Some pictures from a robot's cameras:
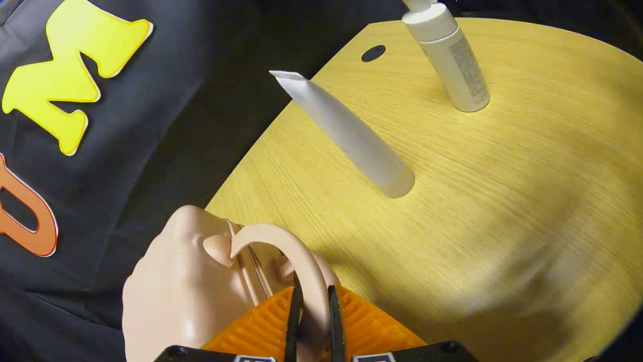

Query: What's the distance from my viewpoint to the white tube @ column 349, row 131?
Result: 177 millimeters.
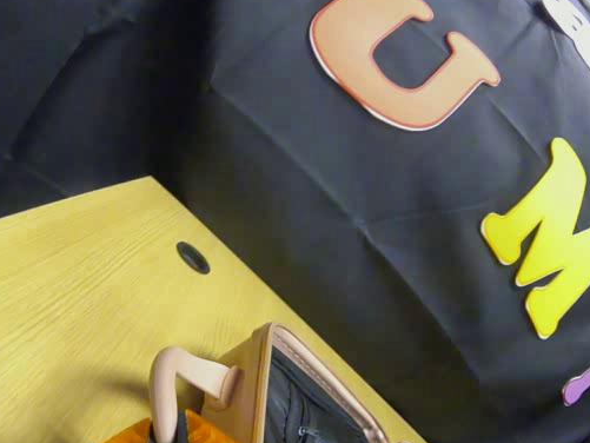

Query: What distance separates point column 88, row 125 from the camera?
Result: 479 millimeters.
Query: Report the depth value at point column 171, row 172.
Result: 522 millimeters.
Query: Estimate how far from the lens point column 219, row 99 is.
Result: 497 millimeters.
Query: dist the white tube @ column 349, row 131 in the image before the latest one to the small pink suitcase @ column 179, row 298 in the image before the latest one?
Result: 170 millimeters.
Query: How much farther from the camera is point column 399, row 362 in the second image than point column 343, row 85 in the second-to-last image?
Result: 171 millimeters.
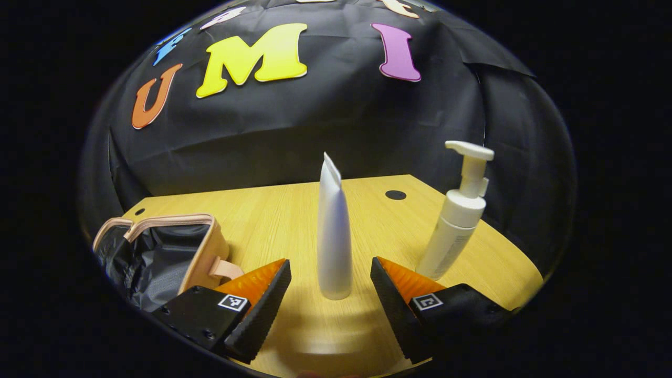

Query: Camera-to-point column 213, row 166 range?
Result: 385 millimeters.
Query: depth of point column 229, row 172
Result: 405 millimeters.
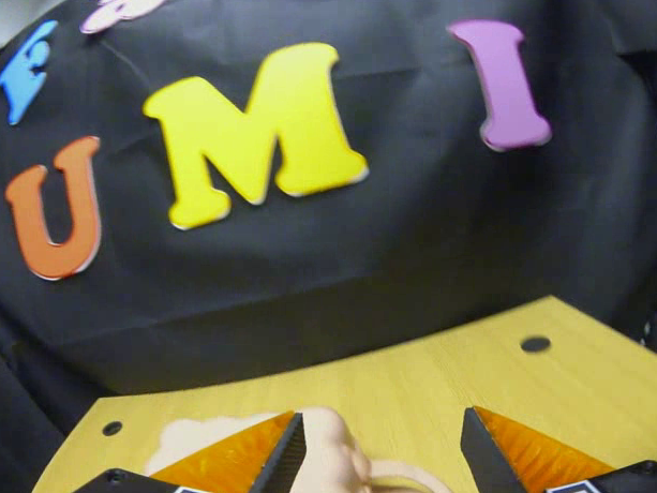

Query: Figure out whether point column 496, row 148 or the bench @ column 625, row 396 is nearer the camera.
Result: The bench @ column 625, row 396.
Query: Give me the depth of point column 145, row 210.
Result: 530 millimeters.
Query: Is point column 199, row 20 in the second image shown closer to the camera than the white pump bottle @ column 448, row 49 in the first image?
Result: No.
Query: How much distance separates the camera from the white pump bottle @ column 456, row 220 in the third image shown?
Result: 112 millimeters.
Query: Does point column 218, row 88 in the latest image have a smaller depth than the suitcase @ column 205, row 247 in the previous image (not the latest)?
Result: No.
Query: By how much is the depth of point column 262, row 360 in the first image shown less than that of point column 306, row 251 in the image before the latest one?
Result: 159 millimeters.
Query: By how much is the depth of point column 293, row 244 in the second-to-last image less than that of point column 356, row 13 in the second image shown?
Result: 254 millimeters.
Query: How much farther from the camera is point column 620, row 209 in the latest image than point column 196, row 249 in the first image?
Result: 332 millimeters.
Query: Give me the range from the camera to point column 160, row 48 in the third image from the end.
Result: 463 millimeters.
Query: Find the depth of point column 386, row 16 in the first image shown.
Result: 464 millimeters.
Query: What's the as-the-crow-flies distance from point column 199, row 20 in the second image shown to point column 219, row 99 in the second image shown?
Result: 142 millimeters.
